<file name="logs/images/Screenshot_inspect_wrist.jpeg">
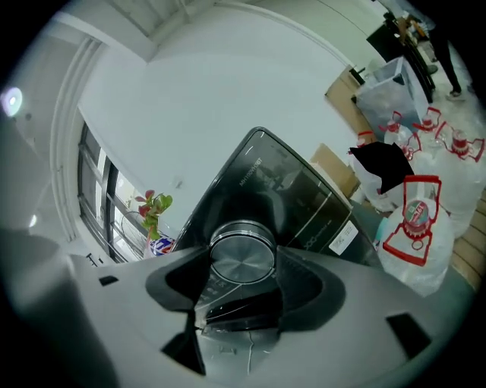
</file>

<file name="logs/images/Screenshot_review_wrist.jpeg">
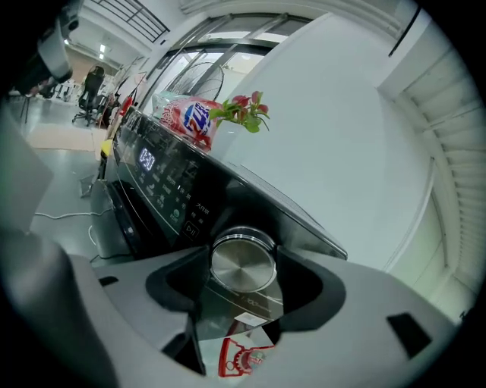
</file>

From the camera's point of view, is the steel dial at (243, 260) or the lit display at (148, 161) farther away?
Ranking the lit display at (148, 161) and the steel dial at (243, 260) by depth, the farther comes out as the lit display.
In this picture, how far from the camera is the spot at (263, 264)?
In camera coordinates, the spot at (263, 264) has a depth of 9.7 centimeters.
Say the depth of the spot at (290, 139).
Looking through the camera, the spot at (290, 139) is about 77.2 centimeters away.
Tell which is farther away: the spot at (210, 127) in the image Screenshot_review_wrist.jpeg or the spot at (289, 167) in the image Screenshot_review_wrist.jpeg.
In terms of distance to the camera, between the spot at (210, 127) in the image Screenshot_review_wrist.jpeg and the spot at (289, 167) in the image Screenshot_review_wrist.jpeg the larger belongs to the spot at (289, 167) in the image Screenshot_review_wrist.jpeg.
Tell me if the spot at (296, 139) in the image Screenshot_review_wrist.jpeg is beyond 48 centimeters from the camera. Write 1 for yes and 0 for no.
1
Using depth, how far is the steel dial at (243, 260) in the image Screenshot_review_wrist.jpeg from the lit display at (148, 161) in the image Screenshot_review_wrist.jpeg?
The real-world distance between the steel dial at (243, 260) in the image Screenshot_review_wrist.jpeg and the lit display at (148, 161) in the image Screenshot_review_wrist.jpeg is approximately 17.5 centimeters.
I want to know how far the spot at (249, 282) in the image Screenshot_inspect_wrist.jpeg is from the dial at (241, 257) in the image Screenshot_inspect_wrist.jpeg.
The 3D distance between the spot at (249, 282) in the image Screenshot_inspect_wrist.jpeg and the dial at (241, 257) in the image Screenshot_inspect_wrist.jpeg comes to 3.2 centimeters.
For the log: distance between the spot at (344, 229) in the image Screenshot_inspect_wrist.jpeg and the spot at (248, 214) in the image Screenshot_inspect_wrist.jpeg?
Measured in 3D, the distance from the spot at (344, 229) in the image Screenshot_inspect_wrist.jpeg to the spot at (248, 214) in the image Screenshot_inspect_wrist.jpeg is 10.9 centimeters.
